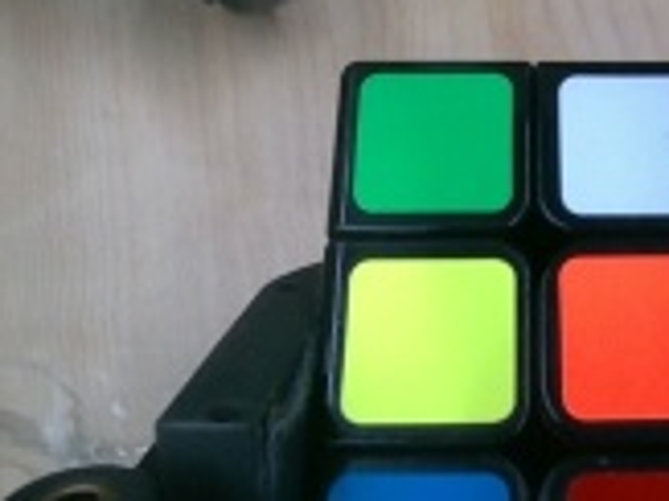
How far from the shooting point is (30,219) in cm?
28.0

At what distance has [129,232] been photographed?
27.3 centimetres

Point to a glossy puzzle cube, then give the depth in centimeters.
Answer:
(638, 371), 7.2 centimeters

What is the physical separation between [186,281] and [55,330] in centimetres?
3.7

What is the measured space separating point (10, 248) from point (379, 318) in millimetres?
220

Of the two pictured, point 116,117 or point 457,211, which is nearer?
point 457,211

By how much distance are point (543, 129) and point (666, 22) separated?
0.20m

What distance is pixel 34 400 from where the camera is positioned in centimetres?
26.3

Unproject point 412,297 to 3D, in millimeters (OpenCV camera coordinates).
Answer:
(7, 4, 78)

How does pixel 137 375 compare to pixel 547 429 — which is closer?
pixel 547 429

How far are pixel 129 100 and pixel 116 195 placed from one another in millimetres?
30

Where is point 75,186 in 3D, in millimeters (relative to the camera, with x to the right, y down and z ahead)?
(-72, -18, 280)

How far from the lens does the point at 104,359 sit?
0.26 metres

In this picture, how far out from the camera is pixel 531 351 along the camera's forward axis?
7.4cm

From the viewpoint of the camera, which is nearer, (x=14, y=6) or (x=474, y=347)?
(x=474, y=347)

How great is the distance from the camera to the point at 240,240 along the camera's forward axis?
10.45 inches

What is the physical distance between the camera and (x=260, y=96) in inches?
10.96

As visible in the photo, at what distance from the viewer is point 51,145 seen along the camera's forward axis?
0.29 meters
